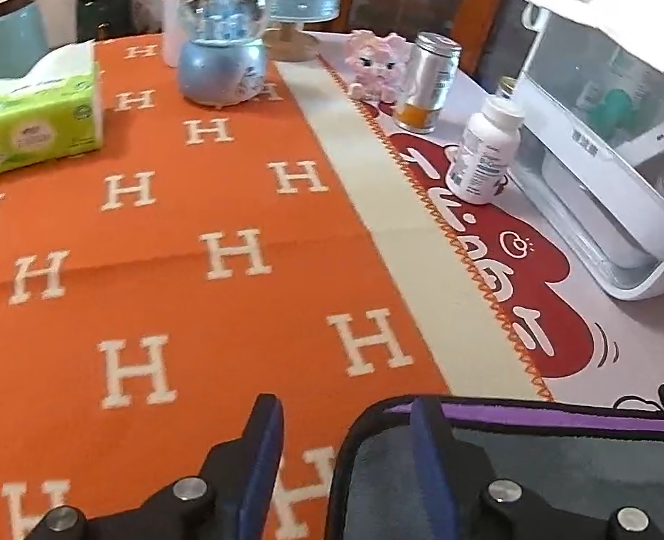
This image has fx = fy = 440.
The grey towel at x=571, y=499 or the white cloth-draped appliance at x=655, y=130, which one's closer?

The grey towel is closest.

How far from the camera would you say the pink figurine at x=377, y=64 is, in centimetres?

49.1 cm or so.

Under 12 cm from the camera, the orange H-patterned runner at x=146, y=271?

No.

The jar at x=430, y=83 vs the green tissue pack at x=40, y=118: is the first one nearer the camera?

No.

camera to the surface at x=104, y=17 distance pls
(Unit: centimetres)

128.2 cm or so.

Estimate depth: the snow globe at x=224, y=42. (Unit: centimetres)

I'd estimate 40.8 cm.

